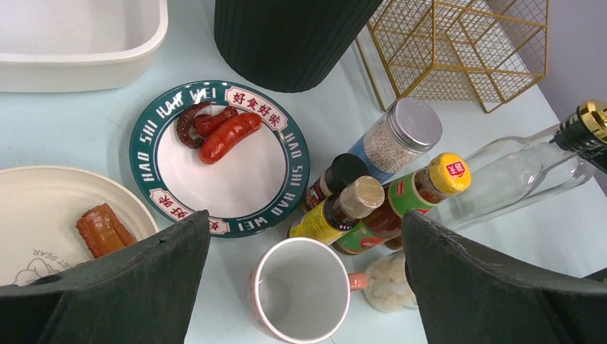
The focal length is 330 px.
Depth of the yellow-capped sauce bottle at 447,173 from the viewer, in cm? 24.5 centimeters
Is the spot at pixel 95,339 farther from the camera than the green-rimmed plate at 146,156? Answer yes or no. No
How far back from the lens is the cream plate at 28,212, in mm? 296 millimeters
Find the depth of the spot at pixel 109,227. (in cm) 30.1 centimeters
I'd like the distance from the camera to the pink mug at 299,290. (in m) 0.327 meters
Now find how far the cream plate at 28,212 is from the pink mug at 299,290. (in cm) 25.9 centimeters
